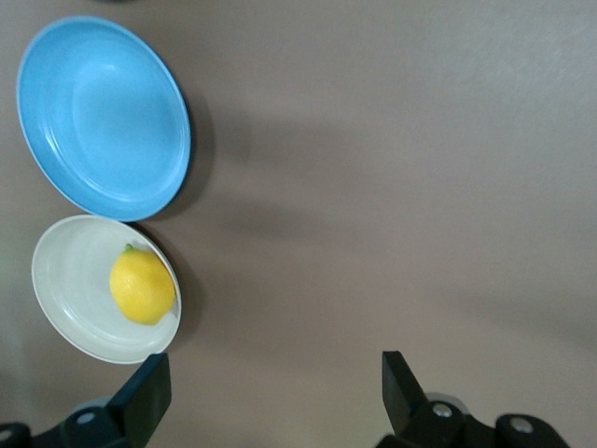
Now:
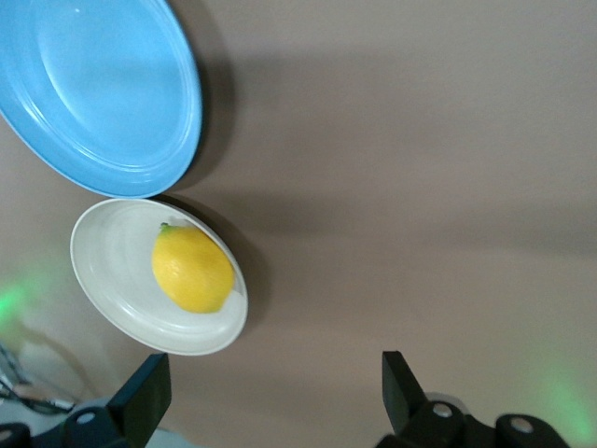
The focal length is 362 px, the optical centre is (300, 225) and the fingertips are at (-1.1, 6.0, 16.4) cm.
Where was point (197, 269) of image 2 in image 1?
[148, 286]
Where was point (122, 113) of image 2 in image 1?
[123, 153]
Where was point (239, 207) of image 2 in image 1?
[194, 246]
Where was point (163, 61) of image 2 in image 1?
[165, 116]
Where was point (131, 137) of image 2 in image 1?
[124, 173]
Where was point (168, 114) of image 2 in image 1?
[160, 162]
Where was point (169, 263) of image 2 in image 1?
[126, 276]
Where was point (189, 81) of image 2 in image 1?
[183, 142]
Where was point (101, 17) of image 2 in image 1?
[125, 74]
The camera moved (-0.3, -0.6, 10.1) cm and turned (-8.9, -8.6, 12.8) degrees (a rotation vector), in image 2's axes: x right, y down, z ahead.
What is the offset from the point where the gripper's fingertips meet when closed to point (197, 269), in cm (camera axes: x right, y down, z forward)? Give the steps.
Match in image 1: (148, 286)
Lens distortion: small
Corrected for the turn = (148, 286) rotated by (8.9, 8.6, -12.8) degrees = (220, 252)
Parallax in x = 220 - 197 = 23 px
Pixels from centre = 220 - 300 = -80 px
Depth = (focal length * move right - pixels from centre * move ahead) / parallax = (362 * (-0.3) - (-80) * 10.1) / 23 = (-108.6 - (-808)) / 23 = 699.4 / 23 = 30.4 cm
Right of the camera = (x - centre x) * depth / focal length = (197 - 300) * 30.4 / 362 = -8.6 cm
Down from the camera = (y - centre y) * depth / focal length = (269 - 225) * 30.4 / 362 = 3.7 cm
Offset = (right, down, depth) - fingertips = (-8.6, 3.7, 30.4) - (-1.1, 6.0, 16.4) = (-7.5, -2.3, 14.0) cm
Between the fingers? no
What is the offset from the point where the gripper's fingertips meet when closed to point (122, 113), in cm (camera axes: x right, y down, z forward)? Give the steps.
Match in image 1: (123, 153)
Lens distortion: small
Corrected for the turn = (123, 153) rotated by (8.9, 8.6, -12.8) degrees = (164, 134)
Parallax in x = 164 - 122 = 42 px
Pixels from centre = 164 - 300 = -136 px
Depth = (focal length * move right - pixels from centre * move ahead) / parallax = (362 * (-0.3) - (-136) * 10.1) / 42 = (-108.6 - (-1373.6)) / 42 = 1265 / 42 = 30.1 cm
Right of the camera ≈ -14.9 cm
Down from the camera ≈ -9.4 cm
Offset = (right, down, depth) - fingertips = (-14.9, -9.4, 30.1) - (-1.1, 6.0, 16.4) = (-13.8, -15.4, 13.7) cm
Between the fingers? no
